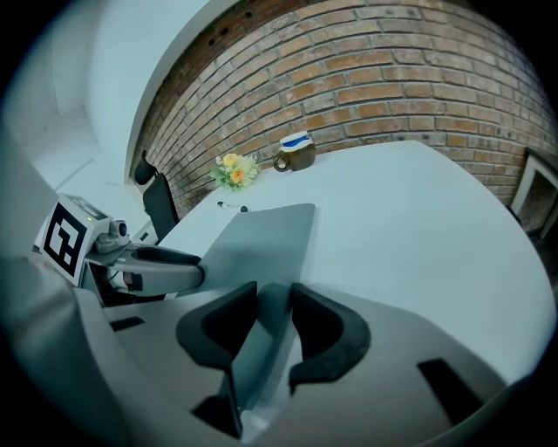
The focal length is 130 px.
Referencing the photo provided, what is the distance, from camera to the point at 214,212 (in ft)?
1.144

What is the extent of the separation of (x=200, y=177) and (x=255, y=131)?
0.542 m

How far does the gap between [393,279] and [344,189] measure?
0.153m

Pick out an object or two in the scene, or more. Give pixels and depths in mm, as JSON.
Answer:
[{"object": "folder", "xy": [261, 237], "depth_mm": 154}]

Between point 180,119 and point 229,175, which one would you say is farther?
point 180,119

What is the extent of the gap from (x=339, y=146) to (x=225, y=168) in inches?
16.49

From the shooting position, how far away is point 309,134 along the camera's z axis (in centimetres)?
44.9

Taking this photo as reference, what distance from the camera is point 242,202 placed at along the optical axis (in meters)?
0.316

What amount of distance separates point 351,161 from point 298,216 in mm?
228

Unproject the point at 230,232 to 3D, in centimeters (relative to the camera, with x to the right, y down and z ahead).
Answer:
(-6.8, 1.9, 18.5)

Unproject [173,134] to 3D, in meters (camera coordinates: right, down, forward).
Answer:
(-0.684, -0.556, 0.642)

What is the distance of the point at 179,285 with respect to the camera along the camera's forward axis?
0.117m

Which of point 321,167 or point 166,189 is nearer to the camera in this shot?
point 321,167

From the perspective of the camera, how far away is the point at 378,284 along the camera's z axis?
85 millimetres

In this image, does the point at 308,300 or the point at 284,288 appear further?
the point at 284,288

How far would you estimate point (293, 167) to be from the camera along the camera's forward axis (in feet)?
1.107

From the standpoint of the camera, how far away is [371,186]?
0.580ft

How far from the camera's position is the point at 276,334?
0.091 metres
